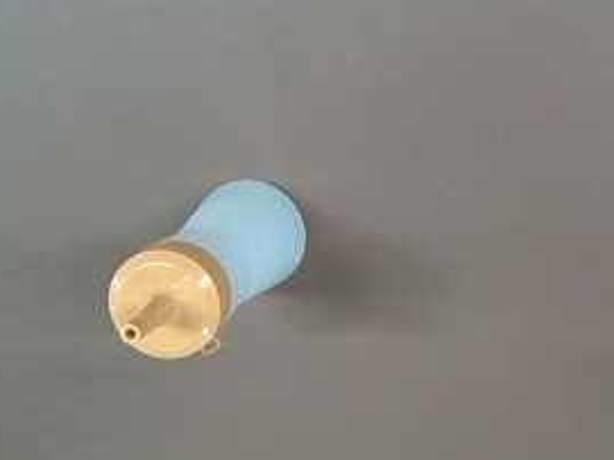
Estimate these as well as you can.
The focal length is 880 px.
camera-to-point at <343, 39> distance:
0.537 metres
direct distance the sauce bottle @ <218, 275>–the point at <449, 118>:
0.190 metres
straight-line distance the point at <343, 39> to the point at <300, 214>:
0.112 metres
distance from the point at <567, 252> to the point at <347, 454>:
0.201 metres
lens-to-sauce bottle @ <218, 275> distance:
0.426 metres
